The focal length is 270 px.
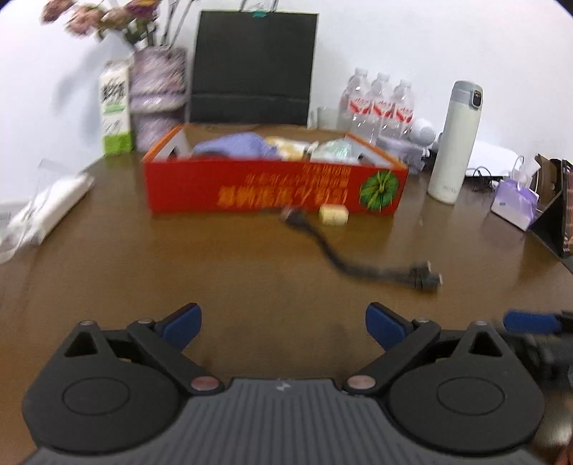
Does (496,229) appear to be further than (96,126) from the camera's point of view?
No

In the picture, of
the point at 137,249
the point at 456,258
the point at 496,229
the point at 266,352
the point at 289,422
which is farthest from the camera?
the point at 496,229

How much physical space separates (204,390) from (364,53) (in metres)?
0.73

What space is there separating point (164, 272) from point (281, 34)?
50.1 centimetres

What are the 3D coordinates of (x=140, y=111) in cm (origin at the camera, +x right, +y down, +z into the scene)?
(-30.5, -27.3, 45.8)

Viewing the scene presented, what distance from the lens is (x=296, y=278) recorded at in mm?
228

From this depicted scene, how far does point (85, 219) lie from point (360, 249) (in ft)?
1.10

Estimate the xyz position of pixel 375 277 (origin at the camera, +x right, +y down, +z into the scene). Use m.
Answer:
(0.083, 0.034, 0.235)

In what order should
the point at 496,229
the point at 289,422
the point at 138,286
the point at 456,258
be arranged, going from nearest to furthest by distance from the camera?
1. the point at 289,422
2. the point at 138,286
3. the point at 456,258
4. the point at 496,229

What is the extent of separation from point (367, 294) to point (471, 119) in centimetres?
37.4

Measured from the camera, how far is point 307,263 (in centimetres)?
24.7

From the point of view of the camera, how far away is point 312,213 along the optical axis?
1.071ft

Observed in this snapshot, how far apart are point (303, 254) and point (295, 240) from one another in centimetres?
2.2

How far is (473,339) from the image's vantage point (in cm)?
7.1

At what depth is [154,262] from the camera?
0.22 m

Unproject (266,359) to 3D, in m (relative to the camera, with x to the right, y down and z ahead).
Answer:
(-0.012, 0.076, 0.159)

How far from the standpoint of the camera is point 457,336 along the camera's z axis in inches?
3.15

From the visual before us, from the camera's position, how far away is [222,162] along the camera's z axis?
10.56 inches

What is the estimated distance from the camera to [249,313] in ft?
0.62

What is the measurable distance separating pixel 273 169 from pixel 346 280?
0.460 feet

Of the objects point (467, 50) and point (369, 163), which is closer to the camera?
point (369, 163)

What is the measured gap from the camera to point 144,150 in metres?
0.52

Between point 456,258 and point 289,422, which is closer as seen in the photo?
point 289,422
